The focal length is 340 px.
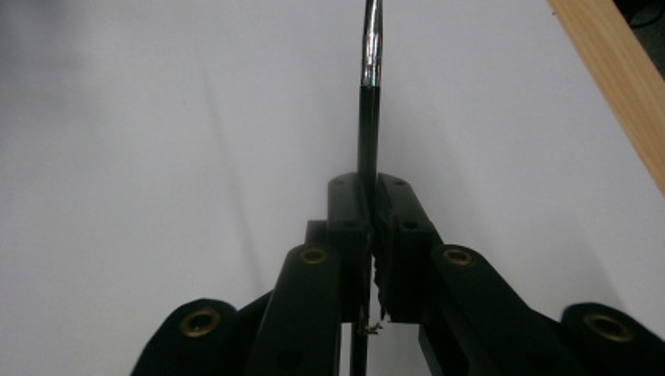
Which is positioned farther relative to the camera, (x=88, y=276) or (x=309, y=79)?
(x=309, y=79)

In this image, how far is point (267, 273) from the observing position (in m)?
0.193

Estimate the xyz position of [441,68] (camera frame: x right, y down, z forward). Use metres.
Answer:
(0.081, -0.088, 0.251)

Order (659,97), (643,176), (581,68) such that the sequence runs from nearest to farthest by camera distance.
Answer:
(643,176)
(581,68)
(659,97)

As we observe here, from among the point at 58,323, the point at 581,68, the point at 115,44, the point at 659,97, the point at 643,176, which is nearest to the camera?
the point at 58,323

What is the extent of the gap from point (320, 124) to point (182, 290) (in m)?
0.129

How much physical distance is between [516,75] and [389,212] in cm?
23.7

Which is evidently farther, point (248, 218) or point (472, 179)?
point (472, 179)

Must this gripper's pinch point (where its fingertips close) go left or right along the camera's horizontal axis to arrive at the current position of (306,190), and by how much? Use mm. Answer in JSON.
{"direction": "left", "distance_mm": 24}

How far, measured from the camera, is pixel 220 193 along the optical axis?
7.98 inches

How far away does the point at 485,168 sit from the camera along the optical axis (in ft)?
0.761

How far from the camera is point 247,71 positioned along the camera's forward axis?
229mm

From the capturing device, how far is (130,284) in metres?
0.182

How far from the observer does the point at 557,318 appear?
0.683 ft

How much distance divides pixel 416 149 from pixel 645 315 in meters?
0.180

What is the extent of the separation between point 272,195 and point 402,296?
142 millimetres

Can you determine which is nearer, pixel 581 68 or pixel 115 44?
pixel 115 44

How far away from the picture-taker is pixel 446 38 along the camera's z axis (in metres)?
0.260

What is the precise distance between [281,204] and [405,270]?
0.139 metres

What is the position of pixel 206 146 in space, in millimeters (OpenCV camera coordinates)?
(-77, -25, 210)

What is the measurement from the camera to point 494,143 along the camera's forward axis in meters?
0.239

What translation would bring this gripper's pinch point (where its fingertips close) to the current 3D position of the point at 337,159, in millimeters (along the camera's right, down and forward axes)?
(-5, -25, 107)

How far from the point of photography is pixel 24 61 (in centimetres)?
20.9

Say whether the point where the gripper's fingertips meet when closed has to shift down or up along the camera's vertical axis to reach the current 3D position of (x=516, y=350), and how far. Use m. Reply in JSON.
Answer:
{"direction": "down", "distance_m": 0.017}

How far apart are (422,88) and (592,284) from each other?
171 millimetres

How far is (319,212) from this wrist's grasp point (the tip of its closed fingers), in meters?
0.097

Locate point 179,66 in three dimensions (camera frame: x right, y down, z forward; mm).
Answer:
(-100, -79, 223)
